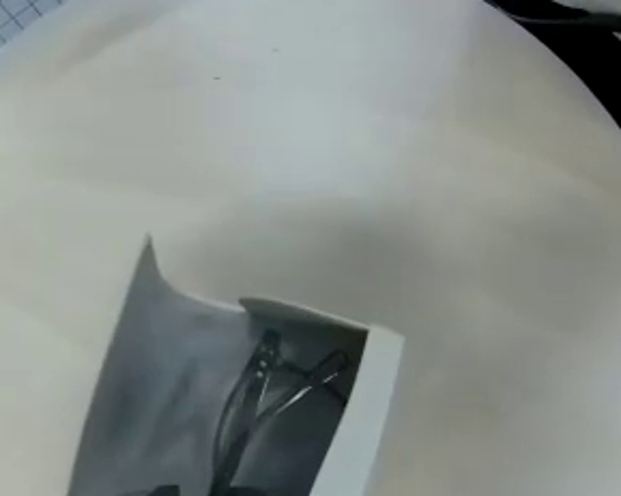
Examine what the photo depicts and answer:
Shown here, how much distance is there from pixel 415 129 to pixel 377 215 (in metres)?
0.05

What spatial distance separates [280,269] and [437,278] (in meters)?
0.06

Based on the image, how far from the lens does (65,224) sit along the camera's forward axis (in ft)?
0.53

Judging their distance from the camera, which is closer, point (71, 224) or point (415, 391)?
point (415, 391)

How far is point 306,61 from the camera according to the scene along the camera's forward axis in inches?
7.73

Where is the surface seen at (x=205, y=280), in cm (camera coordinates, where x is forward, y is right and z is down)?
(13.5, -4.5, 1.3)

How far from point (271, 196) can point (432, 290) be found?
7.9 cm

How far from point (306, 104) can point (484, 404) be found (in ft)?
0.53

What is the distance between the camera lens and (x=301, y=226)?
0.14 meters

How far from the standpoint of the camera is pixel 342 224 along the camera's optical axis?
0.14 m

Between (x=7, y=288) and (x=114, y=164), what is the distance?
0.354ft

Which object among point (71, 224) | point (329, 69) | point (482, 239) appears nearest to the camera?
point (482, 239)

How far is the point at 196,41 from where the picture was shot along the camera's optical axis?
0.746 ft

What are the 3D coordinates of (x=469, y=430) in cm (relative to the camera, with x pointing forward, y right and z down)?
(10.2, 5.9, 5.9)

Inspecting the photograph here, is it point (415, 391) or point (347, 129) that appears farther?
point (347, 129)

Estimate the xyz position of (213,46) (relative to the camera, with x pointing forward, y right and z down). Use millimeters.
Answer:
(220, -59, -148)

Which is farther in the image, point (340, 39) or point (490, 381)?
point (340, 39)

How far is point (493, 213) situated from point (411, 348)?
0.226ft

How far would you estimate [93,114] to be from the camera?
0.678ft

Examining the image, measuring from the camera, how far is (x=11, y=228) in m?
0.17

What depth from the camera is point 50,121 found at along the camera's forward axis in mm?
217

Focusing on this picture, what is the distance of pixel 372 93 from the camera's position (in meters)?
0.18

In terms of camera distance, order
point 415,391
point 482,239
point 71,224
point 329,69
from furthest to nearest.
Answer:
point 329,69
point 71,224
point 482,239
point 415,391
